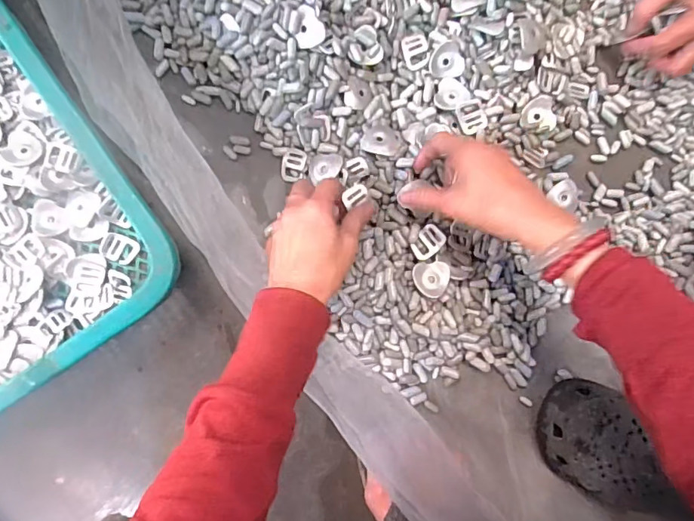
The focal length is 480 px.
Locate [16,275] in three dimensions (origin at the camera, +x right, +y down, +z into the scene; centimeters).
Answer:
(-30.4, 1.4, 44.2)

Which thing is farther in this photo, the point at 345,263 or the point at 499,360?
the point at 499,360

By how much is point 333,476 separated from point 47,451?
27.9cm

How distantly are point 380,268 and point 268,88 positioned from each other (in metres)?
0.209

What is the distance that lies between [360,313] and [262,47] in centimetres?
26.8

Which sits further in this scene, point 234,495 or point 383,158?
point 383,158

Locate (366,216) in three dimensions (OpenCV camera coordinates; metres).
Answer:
(0.017, -0.040, 0.432)

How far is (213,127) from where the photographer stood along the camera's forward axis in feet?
1.585

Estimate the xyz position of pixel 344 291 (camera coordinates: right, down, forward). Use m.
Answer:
(-0.003, 0.029, 0.462)

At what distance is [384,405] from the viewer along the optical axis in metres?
0.436

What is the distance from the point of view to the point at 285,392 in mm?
333

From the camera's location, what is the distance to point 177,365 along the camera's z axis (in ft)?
1.552

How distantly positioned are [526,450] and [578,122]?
33.9 centimetres

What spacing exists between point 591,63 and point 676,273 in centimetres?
23.0

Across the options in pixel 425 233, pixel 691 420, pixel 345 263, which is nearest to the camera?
pixel 691 420

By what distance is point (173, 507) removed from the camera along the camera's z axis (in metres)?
0.266

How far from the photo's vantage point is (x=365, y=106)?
1.569ft

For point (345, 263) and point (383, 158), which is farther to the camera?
point (383, 158)

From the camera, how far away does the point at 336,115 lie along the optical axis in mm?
467

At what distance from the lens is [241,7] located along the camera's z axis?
0.447m

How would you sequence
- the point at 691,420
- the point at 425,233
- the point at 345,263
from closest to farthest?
the point at 691,420
the point at 345,263
the point at 425,233

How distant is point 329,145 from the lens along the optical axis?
18.46 inches

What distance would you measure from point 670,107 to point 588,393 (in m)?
0.308
